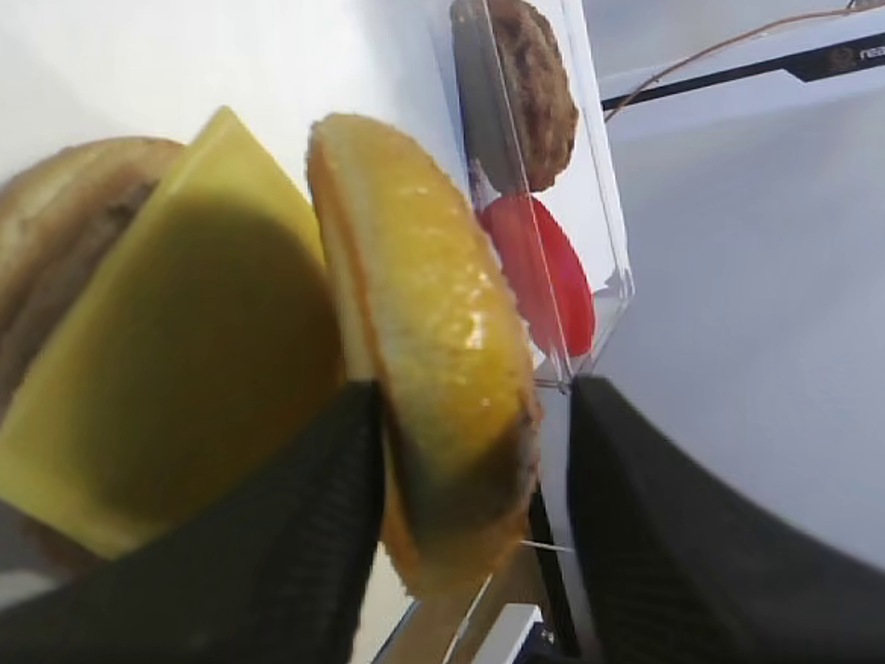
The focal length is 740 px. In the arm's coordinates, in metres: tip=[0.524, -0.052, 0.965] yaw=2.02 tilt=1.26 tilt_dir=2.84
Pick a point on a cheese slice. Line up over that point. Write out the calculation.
Cheese slice: at (193, 357)
Going straight down, the gripper lands at: (476, 460)
Gap right in the image ≈ -0.007 m
Gap up in the image ≈ 0.024 m
Image right, in the arm's axes = (cos(yaw), sin(yaw)) = (cos(2.02), sin(2.02)) = (-0.434, 0.901)
Image up, in the arm's axes = (-sin(yaw), cos(yaw)) = (-0.901, -0.434)
Move = gap right × image right + gap up × image up = -0.007 × (-0.434, 0.901) + 0.024 × (-0.901, -0.434) = (-0.019, -0.017) m
Goal = tip + move = (0.524, -0.052) + (-0.019, -0.017) = (0.505, -0.069) m
Length of the move = √((-0.019)² + (-0.017)²) = 0.025 m
Lined up to begin with (within 0.02 m)? 0.025 ≥ 0.02, so no
